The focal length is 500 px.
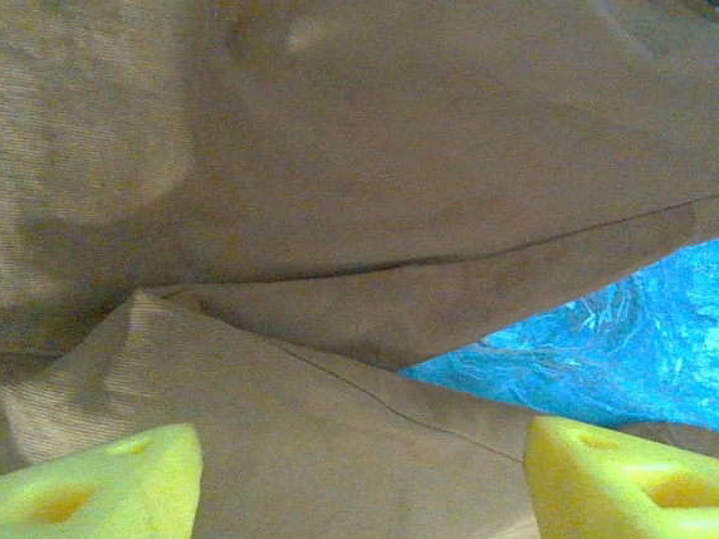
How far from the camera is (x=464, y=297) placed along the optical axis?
0.213m

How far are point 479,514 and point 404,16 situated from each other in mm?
196

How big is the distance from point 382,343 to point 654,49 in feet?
0.698

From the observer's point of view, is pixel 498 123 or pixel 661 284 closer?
pixel 498 123

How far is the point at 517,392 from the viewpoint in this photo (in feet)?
0.754

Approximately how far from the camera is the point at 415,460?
180mm

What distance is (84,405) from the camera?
123mm

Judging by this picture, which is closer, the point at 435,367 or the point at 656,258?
the point at 435,367

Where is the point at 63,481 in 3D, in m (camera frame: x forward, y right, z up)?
(0.070, -0.043, -0.031)

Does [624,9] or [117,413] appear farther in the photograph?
[624,9]

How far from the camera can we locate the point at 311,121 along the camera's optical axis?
180 mm

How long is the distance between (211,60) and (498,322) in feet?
0.516

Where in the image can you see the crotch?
(171, 305)

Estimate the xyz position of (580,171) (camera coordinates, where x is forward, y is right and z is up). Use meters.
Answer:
(0.238, 0.107, 0.047)

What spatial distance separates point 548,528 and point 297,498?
9.5cm

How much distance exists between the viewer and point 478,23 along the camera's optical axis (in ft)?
0.683

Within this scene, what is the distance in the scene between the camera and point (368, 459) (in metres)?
0.171

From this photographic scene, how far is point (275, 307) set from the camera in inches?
7.01
